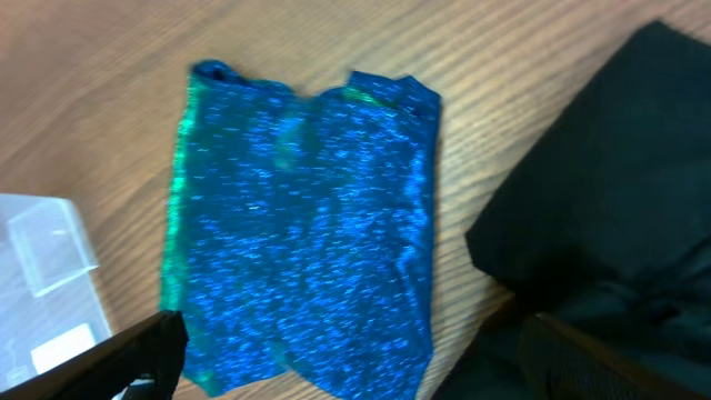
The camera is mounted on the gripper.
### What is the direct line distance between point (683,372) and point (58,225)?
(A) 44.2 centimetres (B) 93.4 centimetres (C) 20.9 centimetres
(A) 44.2 centimetres

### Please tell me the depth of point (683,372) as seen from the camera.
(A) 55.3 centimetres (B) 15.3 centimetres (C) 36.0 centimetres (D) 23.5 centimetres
(B) 15.3 centimetres

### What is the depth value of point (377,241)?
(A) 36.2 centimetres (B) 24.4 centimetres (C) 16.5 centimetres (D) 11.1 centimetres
(B) 24.4 centimetres

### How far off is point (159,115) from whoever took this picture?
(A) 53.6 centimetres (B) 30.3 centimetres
(B) 30.3 centimetres

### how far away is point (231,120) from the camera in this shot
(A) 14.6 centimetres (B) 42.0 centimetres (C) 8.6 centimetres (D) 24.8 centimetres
(D) 24.8 centimetres

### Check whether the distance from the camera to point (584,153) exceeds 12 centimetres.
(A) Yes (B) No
(A) Yes

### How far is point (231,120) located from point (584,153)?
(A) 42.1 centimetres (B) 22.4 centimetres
(B) 22.4 centimetres

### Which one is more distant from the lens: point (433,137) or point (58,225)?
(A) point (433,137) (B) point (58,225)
(B) point (58,225)

